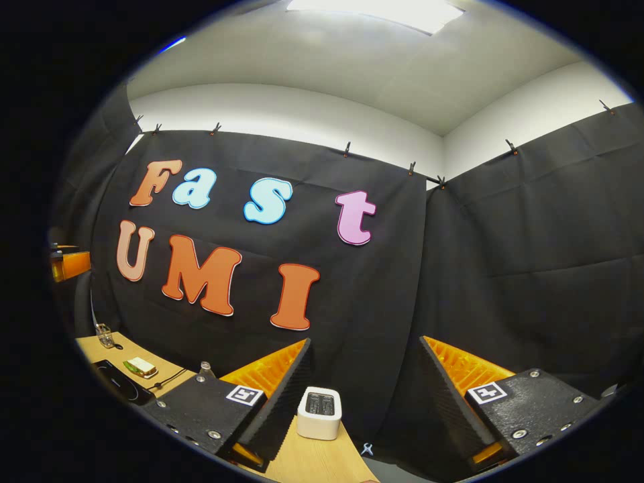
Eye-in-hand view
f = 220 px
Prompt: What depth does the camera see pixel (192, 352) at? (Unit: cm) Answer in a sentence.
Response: The camera sees pixel (192, 352) at a depth of 69.8 cm.

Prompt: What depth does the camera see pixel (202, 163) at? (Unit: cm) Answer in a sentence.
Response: The camera sees pixel (202, 163) at a depth of 89.6 cm.

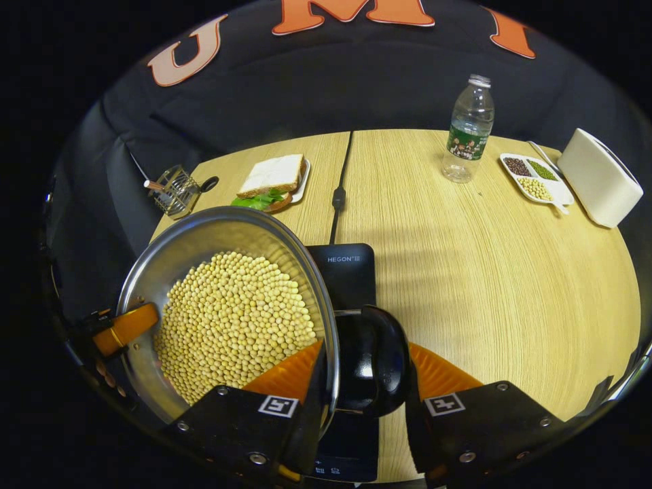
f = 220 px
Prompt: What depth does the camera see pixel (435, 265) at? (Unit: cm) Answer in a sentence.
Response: The camera sees pixel (435, 265) at a depth of 23.7 cm.

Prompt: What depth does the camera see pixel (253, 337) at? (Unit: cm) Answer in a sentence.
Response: The camera sees pixel (253, 337) at a depth of 16.9 cm.

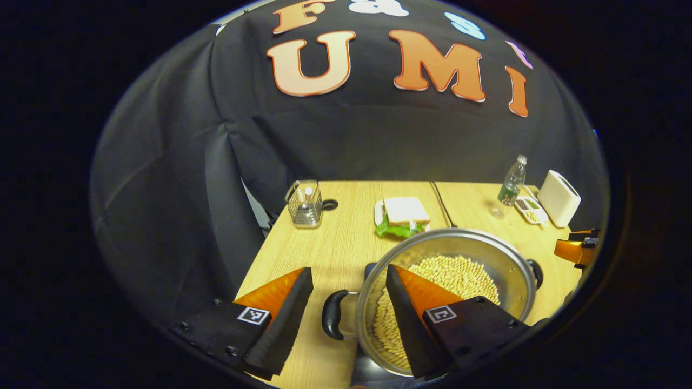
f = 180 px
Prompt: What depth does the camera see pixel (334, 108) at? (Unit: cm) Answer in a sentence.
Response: The camera sees pixel (334, 108) at a depth of 46.4 cm.

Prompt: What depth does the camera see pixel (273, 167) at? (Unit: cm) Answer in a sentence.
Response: The camera sees pixel (273, 167) at a depth of 61.8 cm.

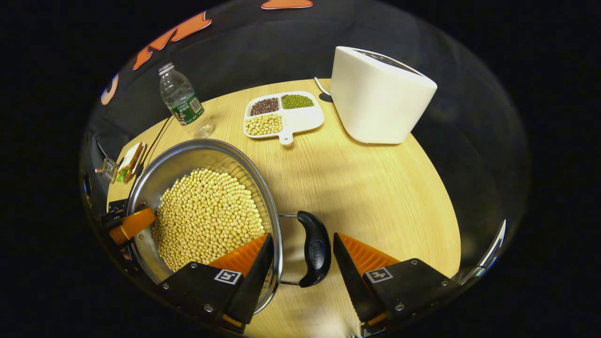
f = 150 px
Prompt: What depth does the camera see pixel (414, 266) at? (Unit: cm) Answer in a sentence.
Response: The camera sees pixel (414, 266) at a depth of 6.1 cm.

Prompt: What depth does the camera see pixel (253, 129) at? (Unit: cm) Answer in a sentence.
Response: The camera sees pixel (253, 129) at a depth of 28.7 cm.

